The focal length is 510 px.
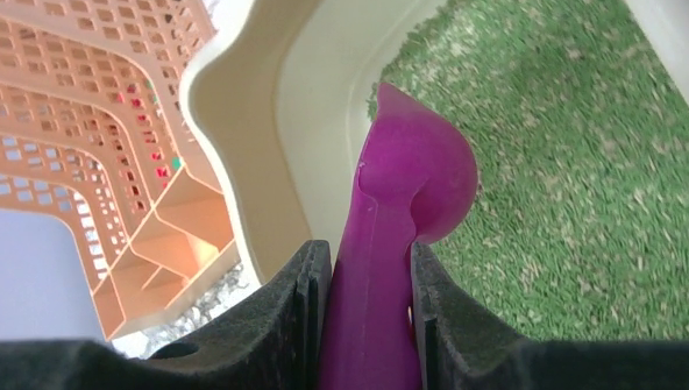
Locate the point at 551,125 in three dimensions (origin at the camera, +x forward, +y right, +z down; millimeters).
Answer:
(291, 123, -42)

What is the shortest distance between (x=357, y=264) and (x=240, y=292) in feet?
1.547

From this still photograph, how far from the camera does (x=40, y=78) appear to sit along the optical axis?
503 millimetres

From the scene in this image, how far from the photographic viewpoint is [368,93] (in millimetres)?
395

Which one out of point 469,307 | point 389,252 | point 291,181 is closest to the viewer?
point 469,307

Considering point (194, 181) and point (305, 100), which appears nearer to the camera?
point (305, 100)

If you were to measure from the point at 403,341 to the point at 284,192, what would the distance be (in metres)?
0.238

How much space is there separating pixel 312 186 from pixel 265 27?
0.121m

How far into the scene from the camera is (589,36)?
0.267m

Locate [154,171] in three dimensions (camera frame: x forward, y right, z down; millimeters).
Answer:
(524, -189, -23)

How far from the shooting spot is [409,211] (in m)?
0.164

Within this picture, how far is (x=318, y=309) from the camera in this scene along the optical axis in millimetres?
110

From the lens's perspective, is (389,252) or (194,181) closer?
(389,252)

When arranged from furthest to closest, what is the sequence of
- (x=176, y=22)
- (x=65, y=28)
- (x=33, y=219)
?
(x=33, y=219)
(x=176, y=22)
(x=65, y=28)

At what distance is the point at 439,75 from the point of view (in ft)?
1.140

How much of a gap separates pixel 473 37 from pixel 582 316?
0.188 metres

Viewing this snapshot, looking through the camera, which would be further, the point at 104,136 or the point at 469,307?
the point at 104,136

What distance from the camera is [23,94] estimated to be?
570 mm

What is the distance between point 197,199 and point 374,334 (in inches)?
17.39

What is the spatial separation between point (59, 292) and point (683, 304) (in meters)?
0.988

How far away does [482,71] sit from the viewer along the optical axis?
0.322 m

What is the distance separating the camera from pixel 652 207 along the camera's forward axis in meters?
0.254

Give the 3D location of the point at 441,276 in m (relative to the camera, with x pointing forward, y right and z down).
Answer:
(0.111, 0.022, 0.018)
